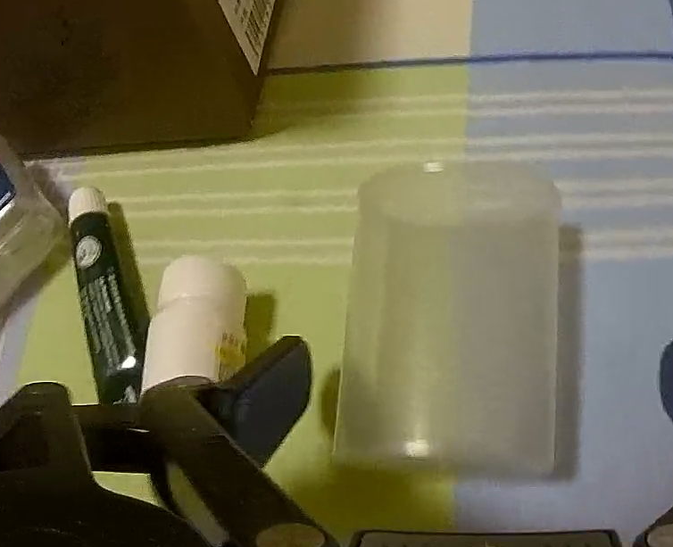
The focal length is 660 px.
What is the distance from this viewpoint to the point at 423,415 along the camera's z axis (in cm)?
16.9

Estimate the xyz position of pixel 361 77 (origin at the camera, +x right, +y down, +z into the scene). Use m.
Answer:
(0.007, -0.068, 0.225)

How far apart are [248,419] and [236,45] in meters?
0.13

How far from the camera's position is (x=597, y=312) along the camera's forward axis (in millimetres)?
169

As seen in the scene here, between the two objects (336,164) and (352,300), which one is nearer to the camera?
(352,300)

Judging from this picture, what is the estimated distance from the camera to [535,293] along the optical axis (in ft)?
0.58

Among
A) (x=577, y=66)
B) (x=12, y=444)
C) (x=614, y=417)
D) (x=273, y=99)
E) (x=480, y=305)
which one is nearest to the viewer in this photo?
(x=12, y=444)

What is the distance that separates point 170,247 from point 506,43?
0.13 meters

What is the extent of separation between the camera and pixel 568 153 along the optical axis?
0.19 metres

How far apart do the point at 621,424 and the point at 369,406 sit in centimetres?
6.5

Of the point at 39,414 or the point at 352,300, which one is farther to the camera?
the point at 352,300

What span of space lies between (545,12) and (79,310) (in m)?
0.19

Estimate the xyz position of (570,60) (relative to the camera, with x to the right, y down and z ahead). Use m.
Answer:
(0.078, -0.072, 0.207)

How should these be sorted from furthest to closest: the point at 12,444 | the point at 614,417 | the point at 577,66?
the point at 577,66, the point at 614,417, the point at 12,444

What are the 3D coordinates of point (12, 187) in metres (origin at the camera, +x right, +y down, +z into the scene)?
(-0.112, -0.025, 0.208)

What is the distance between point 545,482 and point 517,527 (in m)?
0.01

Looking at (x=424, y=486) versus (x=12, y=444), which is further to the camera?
(x=424, y=486)

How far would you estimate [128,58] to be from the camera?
0.19 m

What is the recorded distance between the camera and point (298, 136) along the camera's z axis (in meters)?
0.22

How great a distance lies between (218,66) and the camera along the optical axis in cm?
19.4

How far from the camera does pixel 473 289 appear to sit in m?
0.18

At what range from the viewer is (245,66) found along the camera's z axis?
0.693 feet
